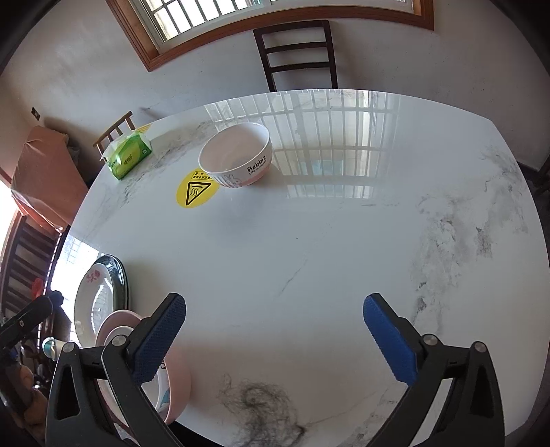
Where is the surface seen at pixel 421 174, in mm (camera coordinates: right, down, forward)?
(225, -90, 256)

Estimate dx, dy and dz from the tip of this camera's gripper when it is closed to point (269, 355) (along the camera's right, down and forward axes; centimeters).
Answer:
(-0.6, 9.8, 7.7)

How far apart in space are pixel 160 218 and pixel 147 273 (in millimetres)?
104

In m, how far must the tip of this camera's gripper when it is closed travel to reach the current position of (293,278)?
0.114

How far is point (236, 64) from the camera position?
810 mm

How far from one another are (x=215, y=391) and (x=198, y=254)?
0.619 feet

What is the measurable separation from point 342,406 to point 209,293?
0.213 m

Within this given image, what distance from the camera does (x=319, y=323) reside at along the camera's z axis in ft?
0.690

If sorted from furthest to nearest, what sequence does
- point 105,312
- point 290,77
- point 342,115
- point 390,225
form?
point 290,77 > point 342,115 > point 105,312 > point 390,225

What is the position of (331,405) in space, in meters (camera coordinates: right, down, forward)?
(0.061, 0.182, 0.163)

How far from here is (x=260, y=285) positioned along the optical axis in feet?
0.809

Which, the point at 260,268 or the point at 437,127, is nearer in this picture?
the point at 260,268

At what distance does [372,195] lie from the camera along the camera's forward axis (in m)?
0.262

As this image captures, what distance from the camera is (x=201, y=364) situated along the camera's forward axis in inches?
8.49

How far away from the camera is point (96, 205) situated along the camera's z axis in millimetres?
467

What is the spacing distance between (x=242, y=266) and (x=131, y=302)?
8.38 inches

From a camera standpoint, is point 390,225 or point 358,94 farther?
point 358,94

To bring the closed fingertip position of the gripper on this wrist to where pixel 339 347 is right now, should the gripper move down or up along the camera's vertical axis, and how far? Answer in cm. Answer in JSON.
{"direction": "down", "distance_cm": 8.3}

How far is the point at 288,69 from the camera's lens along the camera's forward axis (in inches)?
30.79

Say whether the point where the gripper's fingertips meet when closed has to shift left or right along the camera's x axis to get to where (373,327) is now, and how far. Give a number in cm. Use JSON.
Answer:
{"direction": "right", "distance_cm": 4.9}

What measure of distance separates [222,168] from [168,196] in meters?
0.129

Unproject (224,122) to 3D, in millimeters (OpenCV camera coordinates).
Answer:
(-117, -260, 442)

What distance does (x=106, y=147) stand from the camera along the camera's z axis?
120.1 cm

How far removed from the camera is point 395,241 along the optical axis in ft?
0.744

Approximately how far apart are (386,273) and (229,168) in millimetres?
286

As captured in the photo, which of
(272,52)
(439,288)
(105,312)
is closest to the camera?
(439,288)

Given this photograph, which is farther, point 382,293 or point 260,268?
point 260,268
